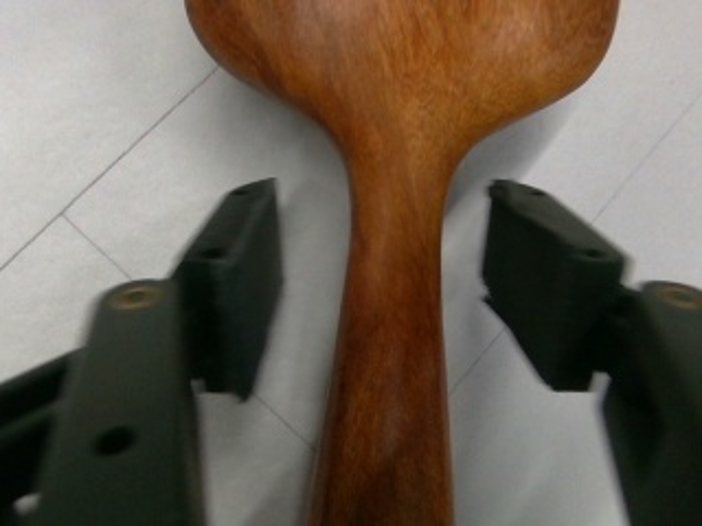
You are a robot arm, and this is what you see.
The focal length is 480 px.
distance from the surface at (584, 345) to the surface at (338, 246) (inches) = 2
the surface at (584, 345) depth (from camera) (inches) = 3
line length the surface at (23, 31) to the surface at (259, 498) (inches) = 5
